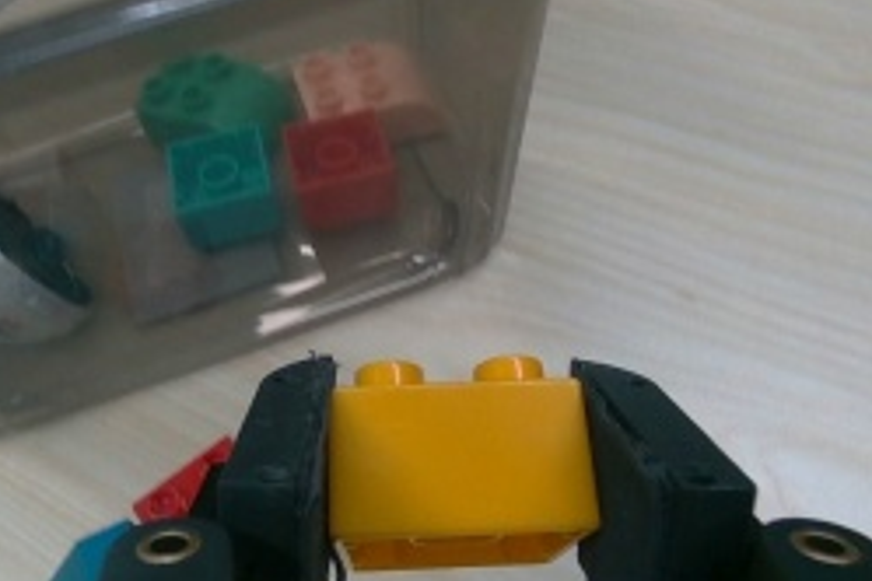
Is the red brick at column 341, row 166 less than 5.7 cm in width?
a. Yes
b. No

a. Yes

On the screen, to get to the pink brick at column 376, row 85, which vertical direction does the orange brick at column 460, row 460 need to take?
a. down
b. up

b. up

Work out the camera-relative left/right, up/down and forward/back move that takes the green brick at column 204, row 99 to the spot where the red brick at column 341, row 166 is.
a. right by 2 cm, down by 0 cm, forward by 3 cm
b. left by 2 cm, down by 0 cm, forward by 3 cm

a. right by 2 cm, down by 0 cm, forward by 3 cm

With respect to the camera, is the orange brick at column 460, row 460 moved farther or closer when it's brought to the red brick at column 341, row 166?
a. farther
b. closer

a. farther

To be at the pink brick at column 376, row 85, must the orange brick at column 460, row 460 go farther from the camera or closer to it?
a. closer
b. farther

b. farther

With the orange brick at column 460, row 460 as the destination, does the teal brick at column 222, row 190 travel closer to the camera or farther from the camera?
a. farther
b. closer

b. closer

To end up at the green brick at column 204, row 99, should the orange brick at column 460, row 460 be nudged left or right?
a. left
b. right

a. left

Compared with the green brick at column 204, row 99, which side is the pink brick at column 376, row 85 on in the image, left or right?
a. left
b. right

b. right

